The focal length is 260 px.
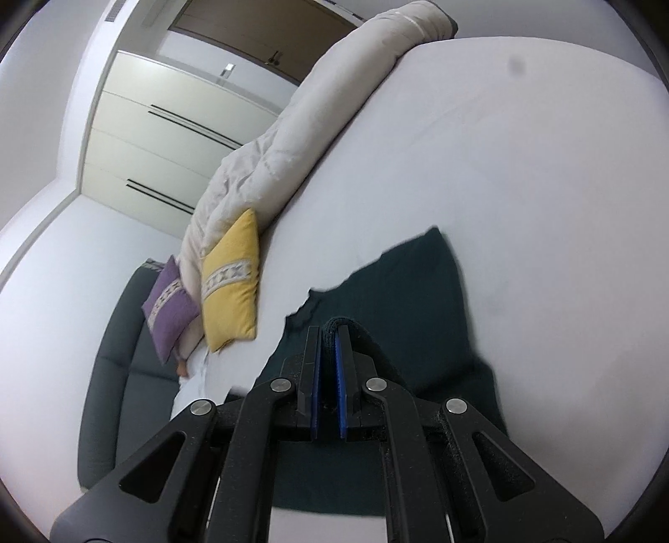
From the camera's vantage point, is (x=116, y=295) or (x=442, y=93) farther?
(x=116, y=295)

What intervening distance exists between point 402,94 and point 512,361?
19.89 inches

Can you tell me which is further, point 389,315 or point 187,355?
point 187,355

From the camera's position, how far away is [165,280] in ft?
3.54

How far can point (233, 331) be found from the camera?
2.132 feet

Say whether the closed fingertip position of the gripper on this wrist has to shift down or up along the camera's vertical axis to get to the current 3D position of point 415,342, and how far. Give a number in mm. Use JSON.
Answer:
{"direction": "down", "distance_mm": 33}

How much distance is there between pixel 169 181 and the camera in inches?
76.10

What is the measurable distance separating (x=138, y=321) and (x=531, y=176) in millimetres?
1988

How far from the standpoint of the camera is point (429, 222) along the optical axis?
290mm

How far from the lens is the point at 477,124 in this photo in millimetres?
250

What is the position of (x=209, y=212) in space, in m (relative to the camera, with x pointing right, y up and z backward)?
(-0.503, 0.260, -1.003)

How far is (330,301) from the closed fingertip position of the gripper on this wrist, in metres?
0.27

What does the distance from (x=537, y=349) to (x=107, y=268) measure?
270.0 cm

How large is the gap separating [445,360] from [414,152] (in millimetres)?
297

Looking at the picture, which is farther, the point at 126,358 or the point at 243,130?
the point at 243,130

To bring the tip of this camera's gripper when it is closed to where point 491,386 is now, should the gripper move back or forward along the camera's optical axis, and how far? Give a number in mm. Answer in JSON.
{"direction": "forward", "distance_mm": 37}

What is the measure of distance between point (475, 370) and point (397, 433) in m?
0.17

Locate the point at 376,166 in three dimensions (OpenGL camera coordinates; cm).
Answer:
(8.6, 19.1, -42.7)

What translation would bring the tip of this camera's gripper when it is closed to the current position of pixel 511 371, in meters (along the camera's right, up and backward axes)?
(0.148, -0.044, -0.032)

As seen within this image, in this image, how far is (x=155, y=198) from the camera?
6.614ft

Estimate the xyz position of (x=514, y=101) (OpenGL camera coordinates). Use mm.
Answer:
(227, 209, -199)

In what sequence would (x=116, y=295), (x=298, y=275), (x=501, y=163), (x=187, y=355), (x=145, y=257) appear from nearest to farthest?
1. (x=501, y=163)
2. (x=298, y=275)
3. (x=187, y=355)
4. (x=116, y=295)
5. (x=145, y=257)

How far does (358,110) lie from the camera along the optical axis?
1.872 feet

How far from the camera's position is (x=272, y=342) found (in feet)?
1.80

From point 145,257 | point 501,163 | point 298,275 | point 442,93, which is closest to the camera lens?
point 501,163

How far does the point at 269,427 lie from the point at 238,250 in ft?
2.32

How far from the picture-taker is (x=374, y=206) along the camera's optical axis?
39.7cm
